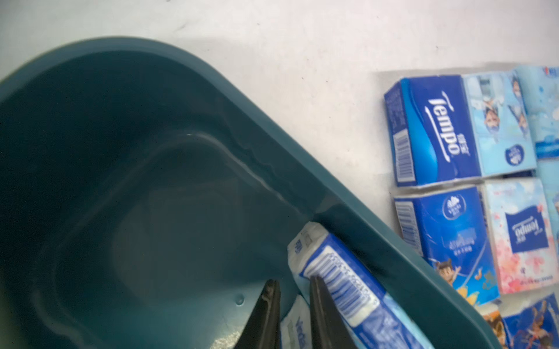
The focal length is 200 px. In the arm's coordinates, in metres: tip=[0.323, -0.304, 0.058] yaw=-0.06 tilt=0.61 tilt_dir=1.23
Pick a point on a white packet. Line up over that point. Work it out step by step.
White packet: at (298, 325)
Where the gripper would land: (278, 262)
Offset right in the picture ≈ 0.007 m
Offset up in the picture ≈ -0.024 m
Picture right, in the arm's axes = (cos(yaw), sin(yaw)) = (cos(-0.06), sin(-0.06)) = (0.998, -0.060)
Picture up, in the arm's axes = (-sin(yaw), cos(yaw)) = (0.060, 0.998)
Move = offset right * picture right + offset up * picture up = 0.007 * (0.998, -0.060) + (-0.024) * (0.060, 0.998) = (0.006, -0.024) m
Target = tip + move = (0.323, -0.304) + (0.006, -0.024) = (0.329, -0.328) m
Length of the move = sqrt(0.006^2 + (-0.024)^2) = 0.025 m
Already lined up (within 0.02 m)? 0.025 >= 0.02, so no
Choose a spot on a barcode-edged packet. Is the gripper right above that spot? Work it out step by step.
Barcode-edged packet: at (339, 281)
Where the gripper would land: (278, 262)
Offset right in the picture ≈ 0.022 m
Offset up in the picture ≈ 0.004 m
Picture right, in the arm's axes = (cos(yaw), sin(yaw)) = (cos(-0.06), sin(-0.06)) = (0.998, -0.060)
Picture up, in the arm's axes = (-sin(yaw), cos(yaw)) = (0.060, 0.998)
Move = offset right * picture right + offset up * picture up = 0.022 * (0.998, -0.060) + 0.004 * (0.060, 0.998) = (0.022, 0.003) m
Target = tip + move = (0.323, -0.304) + (0.022, 0.003) = (0.345, -0.301) m
Length of the move = sqrt(0.022^2 + 0.003^2) = 0.022 m
Lined up (within 0.02 m)? 0.022 >= 0.02, so no
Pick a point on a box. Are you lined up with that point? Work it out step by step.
Box: at (121, 151)
Where the gripper would land: (278, 262)
Offset right in the picture ≈ -0.095 m
Offset up in the picture ≈ 0.066 m
Picture right, in the arm's axes = (cos(yaw), sin(yaw)) = (cos(-0.06), sin(-0.06)) = (0.998, -0.060)
Picture up, in the arm's axes = (-sin(yaw), cos(yaw)) = (0.060, 0.998)
Move = offset right * picture right + offset up * picture up = -0.095 * (0.998, -0.060) + 0.066 * (0.060, 0.998) = (-0.091, 0.072) m
Target = tip + move = (0.323, -0.304) + (-0.091, 0.072) = (0.232, -0.232) m
Length of the move = sqrt((-0.091)^2 + 0.072^2) = 0.116 m
Lined up (within 0.02 m)? 0.116 >= 0.02, so no
